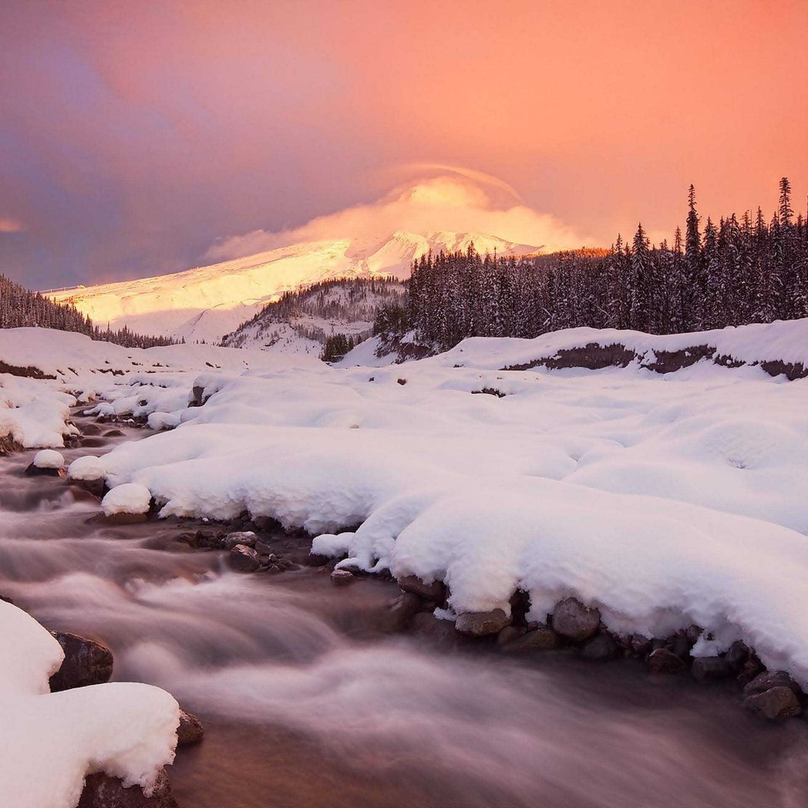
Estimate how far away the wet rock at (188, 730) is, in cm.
509.4
